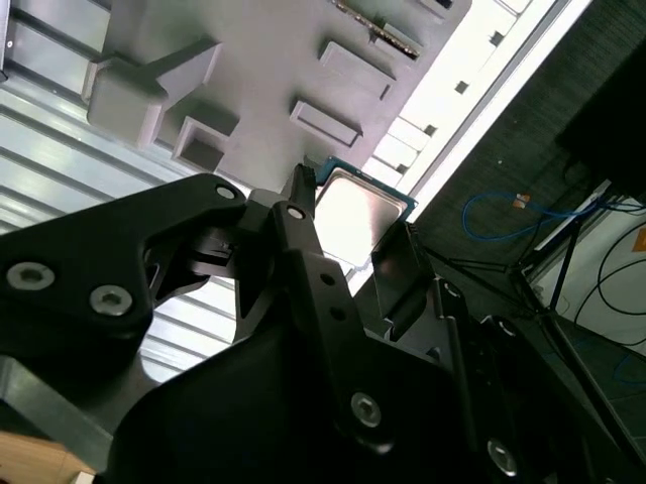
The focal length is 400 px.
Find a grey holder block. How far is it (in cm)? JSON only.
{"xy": [337, 57], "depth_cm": 28.5}
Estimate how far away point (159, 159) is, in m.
0.348
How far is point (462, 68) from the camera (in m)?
0.303
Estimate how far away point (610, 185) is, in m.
1.002
